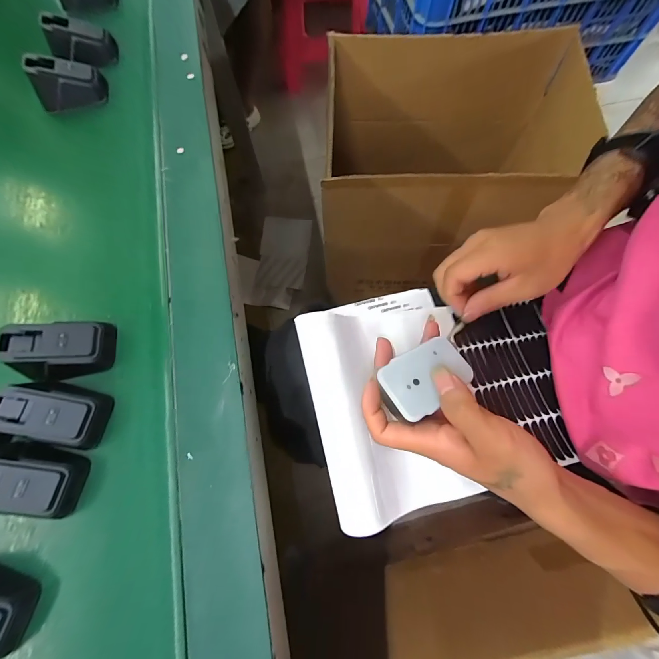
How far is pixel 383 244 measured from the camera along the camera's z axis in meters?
0.670

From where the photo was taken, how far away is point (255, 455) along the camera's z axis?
25.9cm

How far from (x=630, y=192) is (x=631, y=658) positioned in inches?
25.45

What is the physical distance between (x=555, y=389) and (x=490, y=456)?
163 millimetres

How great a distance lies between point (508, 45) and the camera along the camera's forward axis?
599mm

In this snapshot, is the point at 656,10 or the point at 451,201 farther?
the point at 656,10

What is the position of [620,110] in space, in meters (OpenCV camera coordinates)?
(1.179, -0.887, 1.289)

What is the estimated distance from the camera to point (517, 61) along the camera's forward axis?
0.614 metres

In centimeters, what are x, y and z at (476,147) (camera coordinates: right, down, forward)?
(36.3, -44.9, 78.4)

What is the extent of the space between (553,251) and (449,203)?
0.326 metres

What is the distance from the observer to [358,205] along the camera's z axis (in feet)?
1.865

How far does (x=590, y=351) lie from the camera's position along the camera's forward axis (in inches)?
11.73

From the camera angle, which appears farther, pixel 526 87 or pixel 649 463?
pixel 526 87

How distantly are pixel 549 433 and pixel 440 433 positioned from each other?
149 mm

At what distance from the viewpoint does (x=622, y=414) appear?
0.257 metres

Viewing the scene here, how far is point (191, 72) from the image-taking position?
0.370m

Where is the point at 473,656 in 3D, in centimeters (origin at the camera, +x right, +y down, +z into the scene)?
(19.5, 44.4, 43.1)

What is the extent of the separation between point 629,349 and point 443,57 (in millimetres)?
641

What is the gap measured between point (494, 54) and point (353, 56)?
269mm

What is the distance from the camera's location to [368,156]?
85.6 cm

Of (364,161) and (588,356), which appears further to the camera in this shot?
(364,161)

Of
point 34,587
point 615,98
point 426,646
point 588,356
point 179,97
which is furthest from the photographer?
point 615,98

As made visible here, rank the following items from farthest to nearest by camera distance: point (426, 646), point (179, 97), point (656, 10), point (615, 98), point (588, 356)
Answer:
point (615, 98)
point (656, 10)
point (426, 646)
point (179, 97)
point (588, 356)
